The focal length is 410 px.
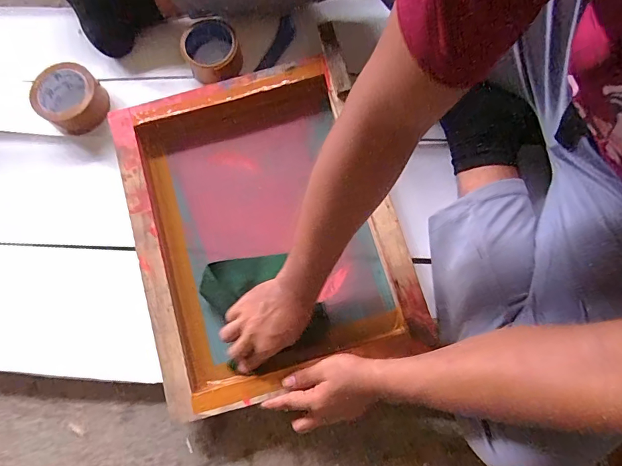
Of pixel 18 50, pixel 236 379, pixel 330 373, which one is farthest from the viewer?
pixel 18 50

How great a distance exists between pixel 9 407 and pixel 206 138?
19.29 inches

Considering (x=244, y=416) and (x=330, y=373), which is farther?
(x=244, y=416)

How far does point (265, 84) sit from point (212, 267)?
0.942 ft

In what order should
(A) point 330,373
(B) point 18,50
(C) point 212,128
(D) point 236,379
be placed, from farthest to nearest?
(B) point 18,50 → (C) point 212,128 → (D) point 236,379 → (A) point 330,373

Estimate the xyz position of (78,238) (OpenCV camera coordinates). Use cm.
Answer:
(-35.8, 0.9, 62.8)

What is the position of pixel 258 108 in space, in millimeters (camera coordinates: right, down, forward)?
(-81, -193, 631)

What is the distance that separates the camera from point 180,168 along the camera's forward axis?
0.619 meters

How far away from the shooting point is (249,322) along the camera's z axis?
524mm

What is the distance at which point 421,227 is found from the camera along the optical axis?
62.2 cm

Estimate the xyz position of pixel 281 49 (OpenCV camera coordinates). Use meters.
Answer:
(-0.050, -0.306, 0.680)

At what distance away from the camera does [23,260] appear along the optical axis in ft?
2.043

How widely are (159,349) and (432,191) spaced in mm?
460

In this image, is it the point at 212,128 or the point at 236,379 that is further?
the point at 212,128

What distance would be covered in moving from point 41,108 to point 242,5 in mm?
356

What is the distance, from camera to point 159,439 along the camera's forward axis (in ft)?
1.913

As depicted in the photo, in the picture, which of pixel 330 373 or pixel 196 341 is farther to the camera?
pixel 196 341

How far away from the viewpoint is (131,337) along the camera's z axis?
597 millimetres

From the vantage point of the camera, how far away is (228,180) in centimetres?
63.8

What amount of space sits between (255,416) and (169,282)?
0.232m

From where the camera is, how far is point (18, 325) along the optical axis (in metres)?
0.602

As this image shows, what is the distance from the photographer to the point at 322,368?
517 mm

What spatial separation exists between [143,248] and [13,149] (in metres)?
0.275
